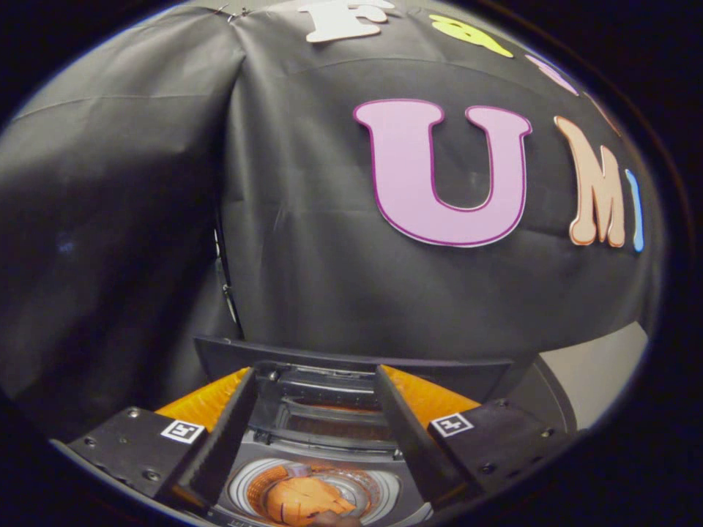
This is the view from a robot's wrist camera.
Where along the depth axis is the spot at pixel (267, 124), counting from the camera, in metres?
0.338 m.
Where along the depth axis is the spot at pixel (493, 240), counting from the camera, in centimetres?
38.7 cm.
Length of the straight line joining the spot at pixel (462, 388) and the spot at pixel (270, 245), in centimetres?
38.4 cm.
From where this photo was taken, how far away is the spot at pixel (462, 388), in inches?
8.1 in.
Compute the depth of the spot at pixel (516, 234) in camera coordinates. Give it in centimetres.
37.0 cm.
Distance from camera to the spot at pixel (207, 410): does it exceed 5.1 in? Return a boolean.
False
